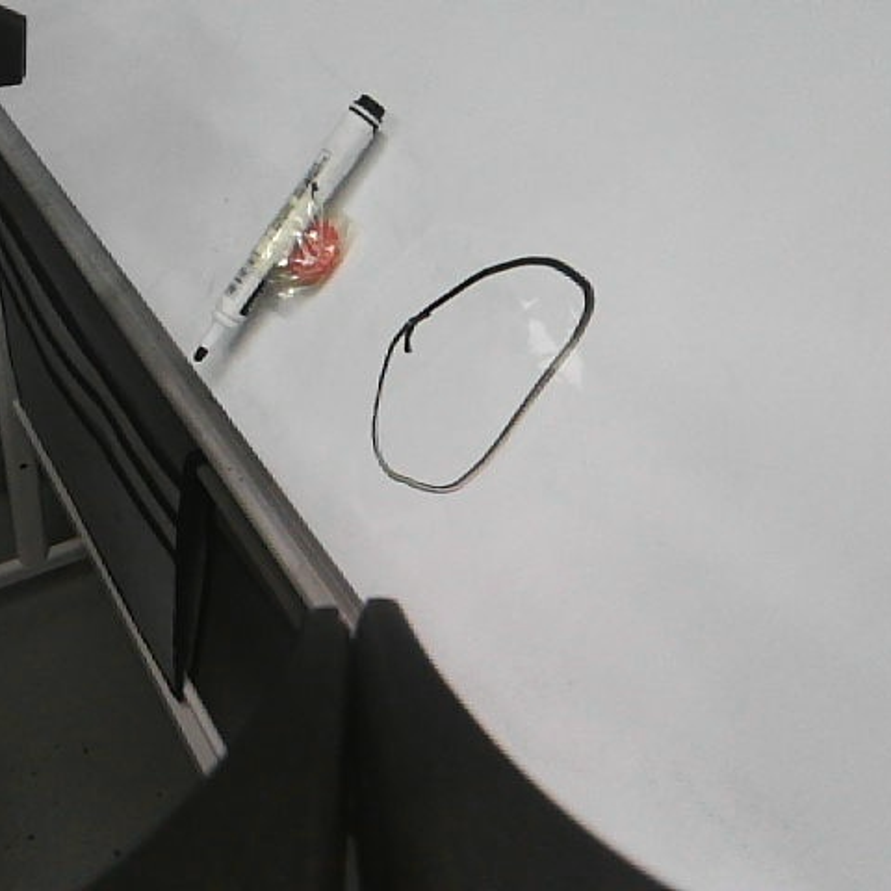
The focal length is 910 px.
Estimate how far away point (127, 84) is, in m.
0.529
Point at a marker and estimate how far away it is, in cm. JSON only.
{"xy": [346, 143], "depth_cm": 39.4}
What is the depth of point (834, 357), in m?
0.274
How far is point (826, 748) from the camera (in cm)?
25.5
